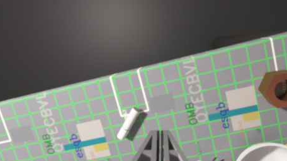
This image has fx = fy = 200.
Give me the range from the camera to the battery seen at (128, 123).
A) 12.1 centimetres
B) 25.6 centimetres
B
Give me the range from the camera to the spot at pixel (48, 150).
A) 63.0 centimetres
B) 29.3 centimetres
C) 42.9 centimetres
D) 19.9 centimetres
B
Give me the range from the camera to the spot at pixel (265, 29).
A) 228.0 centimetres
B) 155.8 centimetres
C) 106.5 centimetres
C
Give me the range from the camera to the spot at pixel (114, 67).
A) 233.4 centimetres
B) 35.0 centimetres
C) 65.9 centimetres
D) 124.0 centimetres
D
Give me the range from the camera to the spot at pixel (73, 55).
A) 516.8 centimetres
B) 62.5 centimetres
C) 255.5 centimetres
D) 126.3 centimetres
D
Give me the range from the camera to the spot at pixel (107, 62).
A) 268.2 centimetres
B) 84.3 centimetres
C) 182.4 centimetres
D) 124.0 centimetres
D
